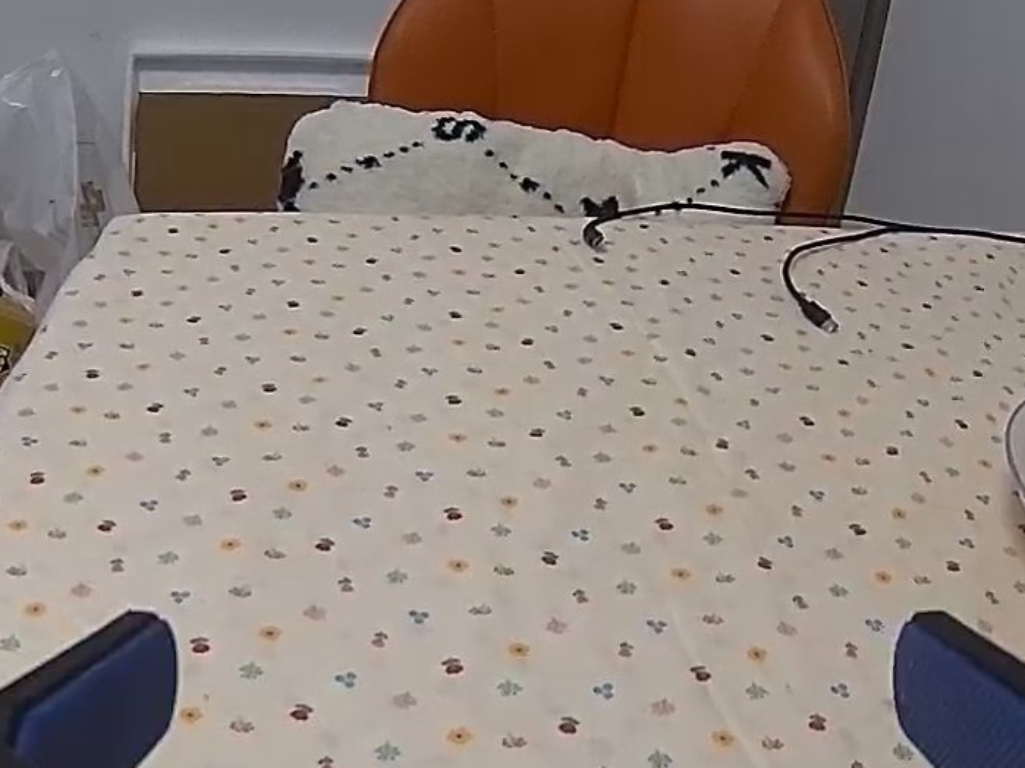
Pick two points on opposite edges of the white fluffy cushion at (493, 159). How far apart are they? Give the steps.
Actual size: about 46.9 cm
Edge pixels: (287, 155), (783, 166)
Apparent size = sqrt((783 - 287)^2 + (166 - 155)^2) = 496 px
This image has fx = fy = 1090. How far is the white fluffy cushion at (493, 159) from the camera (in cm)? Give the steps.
Depth = focal length * actual size / apparent size = 1090 * 46.9 / 496 = 103.1 cm
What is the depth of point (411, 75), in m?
1.043
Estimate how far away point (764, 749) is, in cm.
34.9
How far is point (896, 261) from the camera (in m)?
0.742
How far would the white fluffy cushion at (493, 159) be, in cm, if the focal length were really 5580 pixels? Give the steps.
Depth = focal length * actual size / apparent size = 5580 * 46.9 / 496 = 527.6 cm
